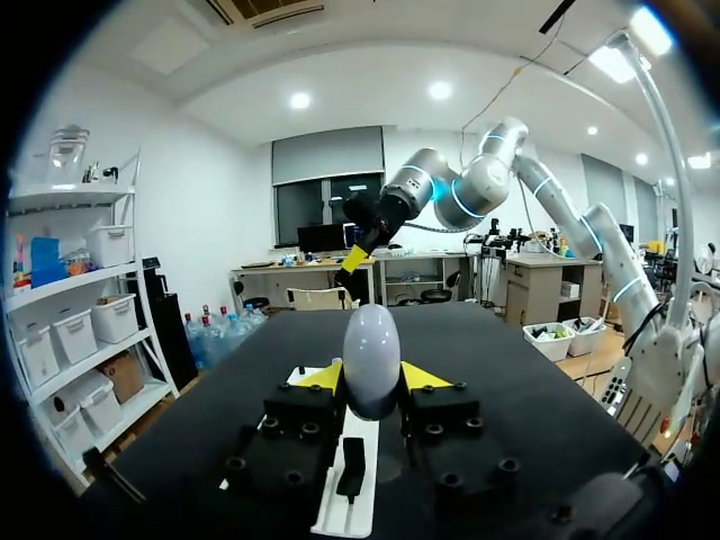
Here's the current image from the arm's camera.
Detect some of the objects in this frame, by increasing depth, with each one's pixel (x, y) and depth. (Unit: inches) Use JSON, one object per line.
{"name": "white storage bin", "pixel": [556, 351], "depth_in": 46.6}
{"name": "plastic water bottle", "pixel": [194, 331], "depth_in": 56.2}
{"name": "plastic water bottle", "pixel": [213, 342], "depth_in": 56.8}
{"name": "plastic water bottle", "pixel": [236, 332], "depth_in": 59.7}
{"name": "black computer monitor", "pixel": [325, 237], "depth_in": 105.4}

